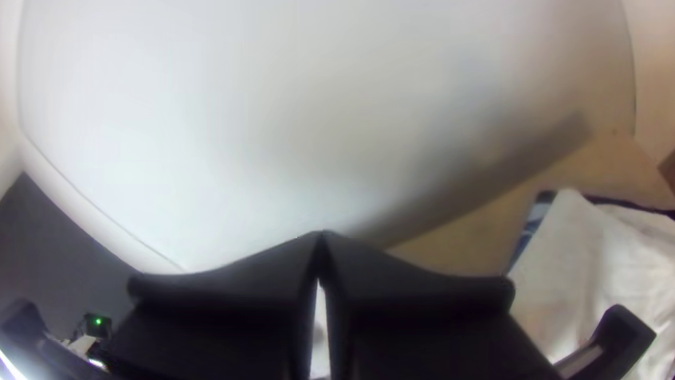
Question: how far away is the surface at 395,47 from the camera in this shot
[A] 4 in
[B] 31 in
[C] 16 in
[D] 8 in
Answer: C

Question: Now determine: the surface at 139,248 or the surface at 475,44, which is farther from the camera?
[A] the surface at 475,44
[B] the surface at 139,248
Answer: B

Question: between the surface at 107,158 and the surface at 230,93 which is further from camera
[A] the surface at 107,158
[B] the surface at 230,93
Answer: A

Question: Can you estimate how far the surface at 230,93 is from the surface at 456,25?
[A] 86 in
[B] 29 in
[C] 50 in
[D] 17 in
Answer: D

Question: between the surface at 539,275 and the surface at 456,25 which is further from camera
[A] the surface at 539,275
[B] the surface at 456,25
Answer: B

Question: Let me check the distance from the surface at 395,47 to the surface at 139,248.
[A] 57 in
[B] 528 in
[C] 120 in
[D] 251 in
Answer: A

